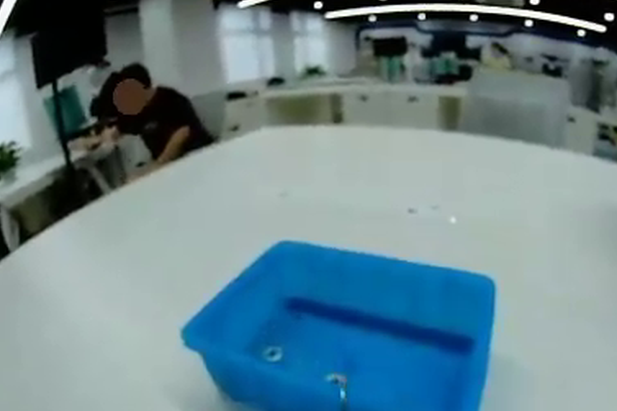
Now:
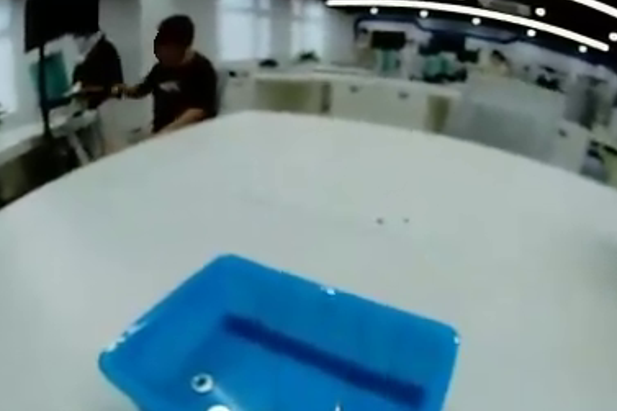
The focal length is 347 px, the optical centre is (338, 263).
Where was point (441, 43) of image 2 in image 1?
[442, 43]
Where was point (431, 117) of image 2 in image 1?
[443, 116]
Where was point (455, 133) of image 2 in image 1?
[468, 129]
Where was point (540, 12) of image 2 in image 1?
[535, 1]
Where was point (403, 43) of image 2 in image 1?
[405, 48]
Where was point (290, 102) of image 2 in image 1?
[303, 116]
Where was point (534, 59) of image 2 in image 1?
[535, 49]
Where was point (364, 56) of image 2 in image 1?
[368, 65]
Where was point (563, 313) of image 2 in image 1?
[586, 273]
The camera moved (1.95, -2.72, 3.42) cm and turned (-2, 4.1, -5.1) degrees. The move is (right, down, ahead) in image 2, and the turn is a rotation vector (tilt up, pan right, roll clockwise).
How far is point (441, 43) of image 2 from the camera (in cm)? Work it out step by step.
In image 1: (442, 43)
Lens distortion: too large to triangulate
Estimated depth: about 415.3 cm
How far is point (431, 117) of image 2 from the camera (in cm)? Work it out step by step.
In image 1: (443, 116)
Lens distortion: too large to triangulate
Estimated depth: about 239.9 cm
